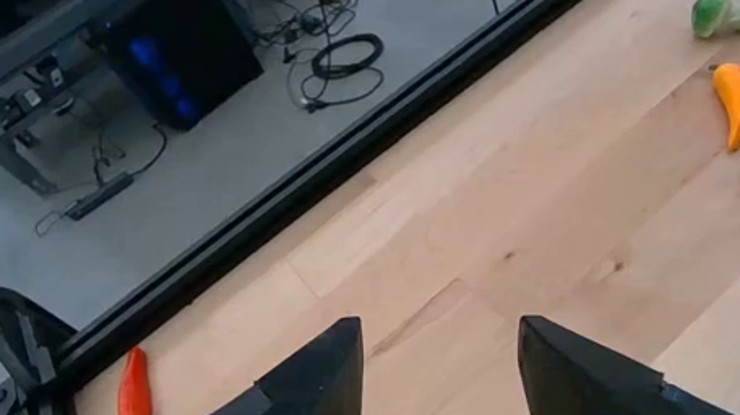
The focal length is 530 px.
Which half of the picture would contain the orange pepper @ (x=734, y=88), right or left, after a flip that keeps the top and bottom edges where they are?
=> left
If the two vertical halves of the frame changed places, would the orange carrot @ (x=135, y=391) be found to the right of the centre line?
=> yes
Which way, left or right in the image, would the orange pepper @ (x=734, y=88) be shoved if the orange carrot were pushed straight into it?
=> right
